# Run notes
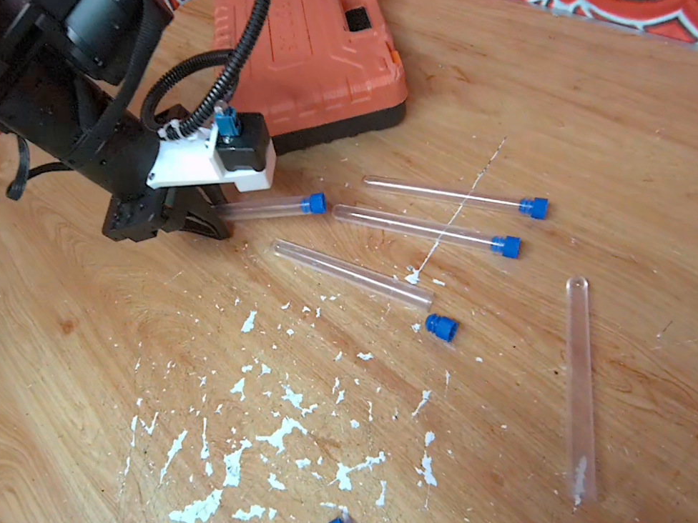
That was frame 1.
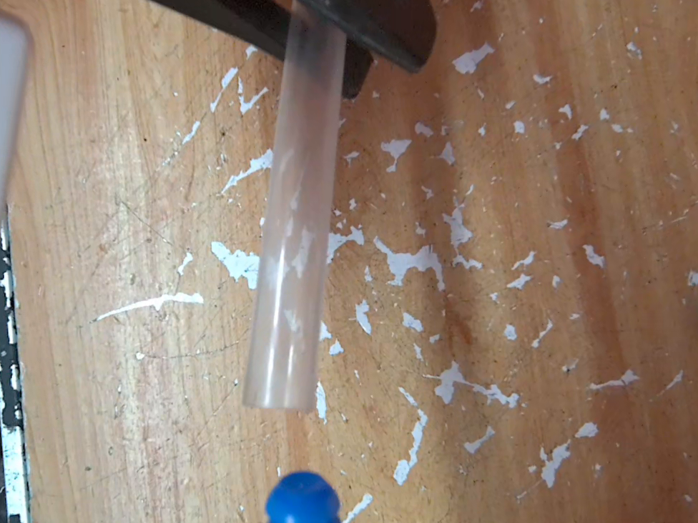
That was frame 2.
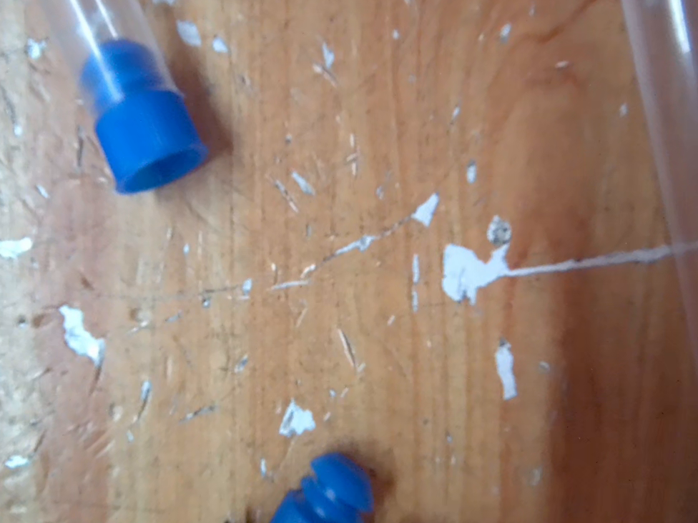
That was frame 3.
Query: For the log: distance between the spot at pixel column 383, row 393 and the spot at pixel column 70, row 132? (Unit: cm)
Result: Approximately 8 centimeters
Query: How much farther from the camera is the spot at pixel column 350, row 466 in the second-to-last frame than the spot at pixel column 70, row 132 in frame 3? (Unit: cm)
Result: 12 centimeters
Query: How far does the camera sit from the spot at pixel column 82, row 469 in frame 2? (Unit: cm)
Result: Approximately 20 centimeters
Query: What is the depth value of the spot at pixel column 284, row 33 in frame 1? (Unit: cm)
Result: Approximately 54 centimeters
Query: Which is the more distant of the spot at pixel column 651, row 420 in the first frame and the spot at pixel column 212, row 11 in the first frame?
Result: The spot at pixel column 212, row 11 in the first frame
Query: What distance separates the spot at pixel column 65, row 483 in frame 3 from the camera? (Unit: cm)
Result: Approximately 9 centimeters
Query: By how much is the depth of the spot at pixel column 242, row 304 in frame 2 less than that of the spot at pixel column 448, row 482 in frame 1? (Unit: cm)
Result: 9 centimeters
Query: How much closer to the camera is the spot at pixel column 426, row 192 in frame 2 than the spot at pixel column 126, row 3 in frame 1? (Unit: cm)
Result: 6 centimeters
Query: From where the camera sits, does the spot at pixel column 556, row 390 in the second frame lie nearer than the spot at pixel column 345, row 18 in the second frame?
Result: No
